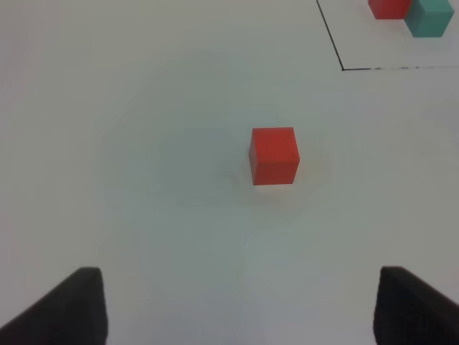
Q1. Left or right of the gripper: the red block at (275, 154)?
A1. right

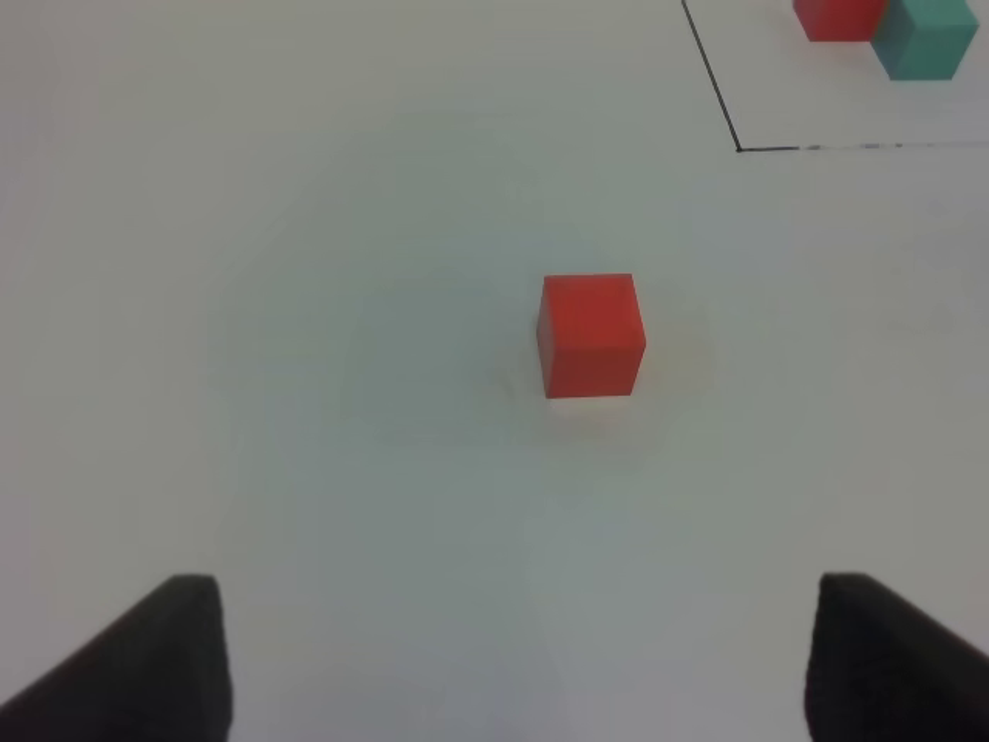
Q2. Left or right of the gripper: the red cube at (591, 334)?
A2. right

